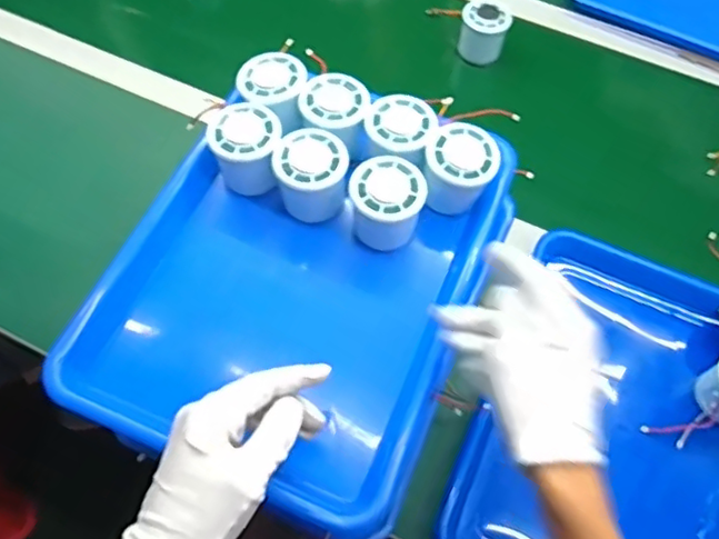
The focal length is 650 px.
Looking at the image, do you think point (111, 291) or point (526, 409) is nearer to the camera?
point (526, 409)

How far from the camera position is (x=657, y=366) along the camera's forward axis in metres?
0.61

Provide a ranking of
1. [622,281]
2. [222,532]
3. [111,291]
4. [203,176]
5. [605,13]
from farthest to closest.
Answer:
[605,13] → [622,281] → [203,176] → [111,291] → [222,532]

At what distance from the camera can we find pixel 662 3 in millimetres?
852

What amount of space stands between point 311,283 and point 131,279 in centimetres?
14.1

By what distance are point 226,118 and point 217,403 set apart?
24.2 centimetres

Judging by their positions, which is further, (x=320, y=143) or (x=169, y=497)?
(x=320, y=143)

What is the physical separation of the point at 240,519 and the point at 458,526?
0.24 meters

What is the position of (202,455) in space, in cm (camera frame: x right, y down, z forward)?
(-8.5, 10.0, 36.0)

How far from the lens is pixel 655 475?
58.0 centimetres

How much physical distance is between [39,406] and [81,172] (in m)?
0.60

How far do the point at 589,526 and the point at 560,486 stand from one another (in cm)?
2.3

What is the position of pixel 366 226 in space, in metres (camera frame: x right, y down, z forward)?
(0.006, -0.037, 0.541)

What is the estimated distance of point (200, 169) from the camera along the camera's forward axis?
539 millimetres

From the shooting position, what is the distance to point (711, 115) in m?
1.16

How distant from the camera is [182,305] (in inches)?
21.00

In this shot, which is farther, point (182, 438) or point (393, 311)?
point (393, 311)

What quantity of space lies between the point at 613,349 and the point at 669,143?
0.76m

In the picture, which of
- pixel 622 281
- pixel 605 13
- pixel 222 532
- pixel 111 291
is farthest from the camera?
pixel 605 13

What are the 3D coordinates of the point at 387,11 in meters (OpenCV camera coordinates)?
(0.066, -0.614, 1.519)

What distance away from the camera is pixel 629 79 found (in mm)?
1220

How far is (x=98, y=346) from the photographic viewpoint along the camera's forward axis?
0.48 m

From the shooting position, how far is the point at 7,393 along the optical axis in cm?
116.1
